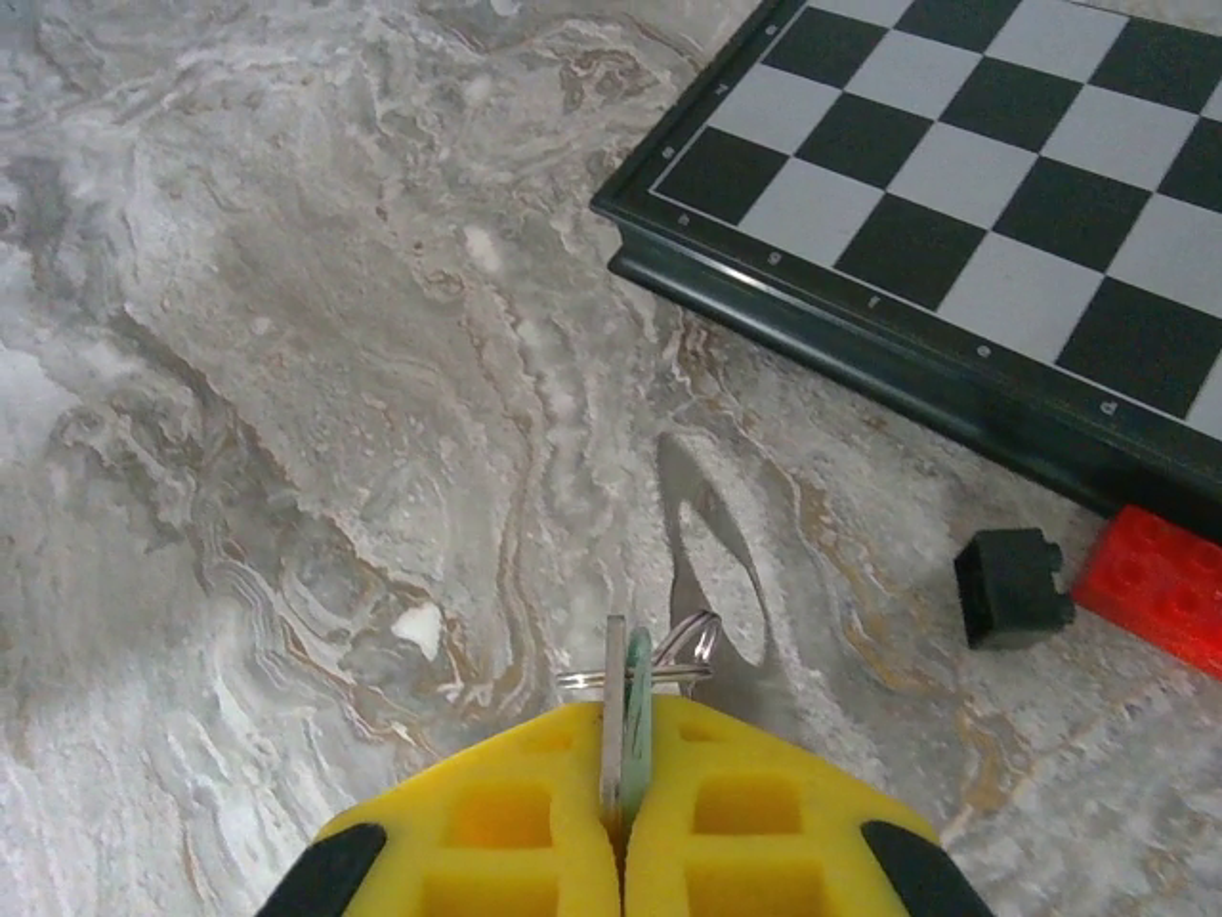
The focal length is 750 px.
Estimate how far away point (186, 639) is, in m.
0.297
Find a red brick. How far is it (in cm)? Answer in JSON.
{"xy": [1156, 587], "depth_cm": 22.4}
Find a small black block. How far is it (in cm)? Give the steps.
Pixel: (1012, 587)
Edges: (958, 596), (1058, 578)
Size in pixels = √((1058 - 958)² + (596 - 578)²) = 102 px
Actual size ≈ 3.2 cm
Depth = focal length · actual size / size in pixels = 750 · 3.2 / 102 = 23.5 cm
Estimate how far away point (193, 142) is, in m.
0.426
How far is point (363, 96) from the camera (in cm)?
41.6
